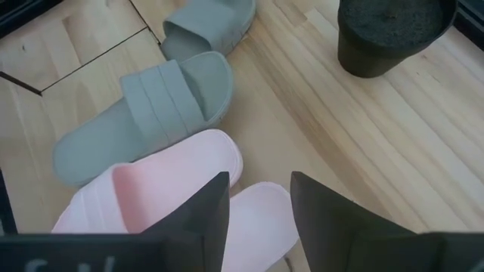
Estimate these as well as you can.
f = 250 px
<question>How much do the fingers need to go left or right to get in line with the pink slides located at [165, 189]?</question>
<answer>Left by 9.7 centimeters</answer>
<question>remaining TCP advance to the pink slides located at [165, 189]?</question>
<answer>About 14.9 centimeters</answer>
